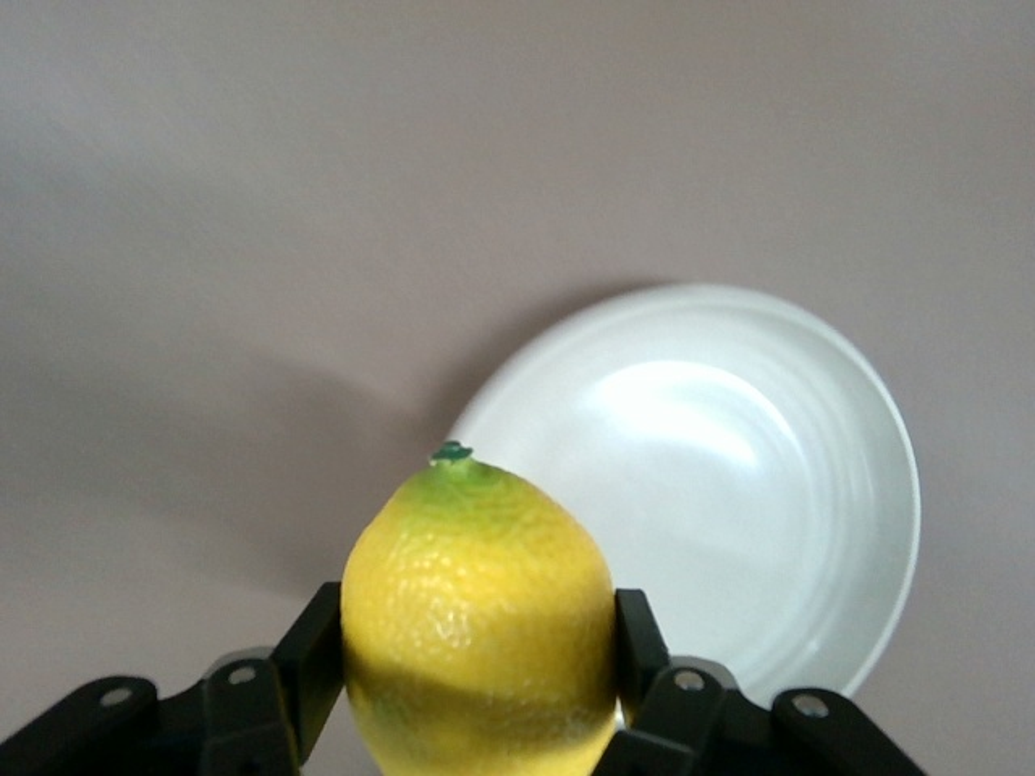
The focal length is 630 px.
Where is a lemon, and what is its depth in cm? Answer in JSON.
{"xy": [479, 597], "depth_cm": 11.6}
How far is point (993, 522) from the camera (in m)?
0.261
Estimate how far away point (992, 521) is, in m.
0.260
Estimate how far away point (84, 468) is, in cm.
19.3
